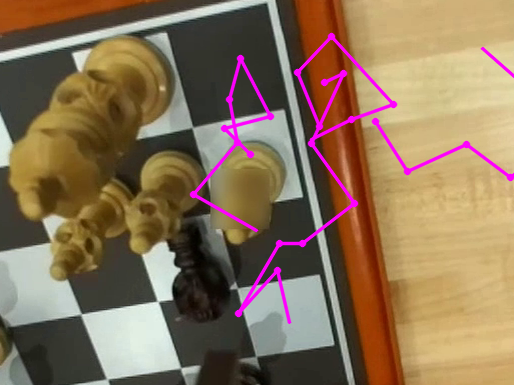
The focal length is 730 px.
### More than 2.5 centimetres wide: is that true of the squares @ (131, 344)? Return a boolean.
true

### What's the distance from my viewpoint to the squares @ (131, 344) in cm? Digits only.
37

